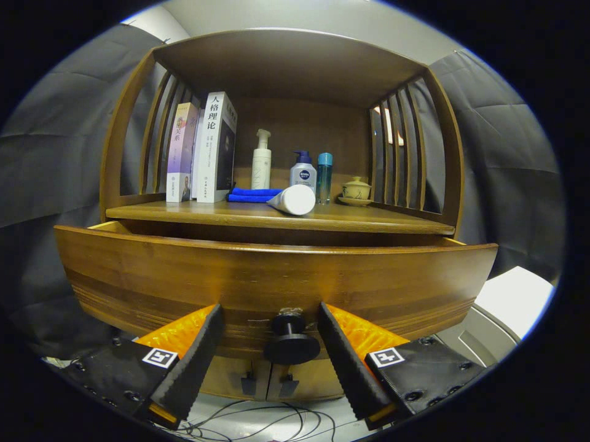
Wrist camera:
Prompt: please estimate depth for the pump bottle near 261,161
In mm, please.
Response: 439 mm

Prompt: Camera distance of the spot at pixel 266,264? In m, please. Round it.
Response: 0.13 m

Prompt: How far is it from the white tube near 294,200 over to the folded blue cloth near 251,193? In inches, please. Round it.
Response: 7 in

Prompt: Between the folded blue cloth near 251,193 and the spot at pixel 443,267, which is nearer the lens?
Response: the spot at pixel 443,267

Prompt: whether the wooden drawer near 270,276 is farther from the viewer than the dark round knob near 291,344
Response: yes

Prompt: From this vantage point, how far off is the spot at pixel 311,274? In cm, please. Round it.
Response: 14 cm

